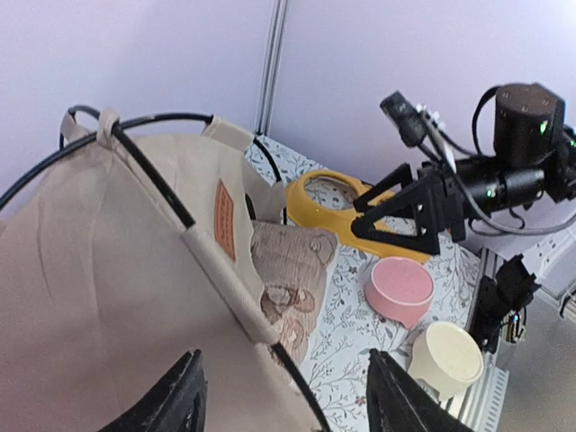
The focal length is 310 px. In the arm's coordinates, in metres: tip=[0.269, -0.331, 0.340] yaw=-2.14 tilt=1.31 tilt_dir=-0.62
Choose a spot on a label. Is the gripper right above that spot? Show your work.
Label: pixel (225, 204)
Going straight down, the gripper lands at: (255, 418)
Offset right in the image ≈ -0.037 m
Offset up in the image ≈ 0.144 m
Image right, in the arm's axes = (cos(yaw), sin(yaw)) = (cos(-2.14), sin(-2.14)) = (-0.539, -0.842)
Image up, in the arm's axes = (-sin(yaw), cos(yaw)) = (0.842, -0.539)
Move = offset right · image right + offset up · image up = -0.037 · (-0.539, -0.842) + 0.144 · (0.842, -0.539) = (0.141, -0.046) m
Goal = tip + move = (0.269, -0.331) + (0.141, -0.046) = (0.410, -0.377) m
Length of the move = √(0.141² + (-0.046)²) = 0.148 m
Lined up (within 0.02 m)? 0.148 ≥ 0.02, so no
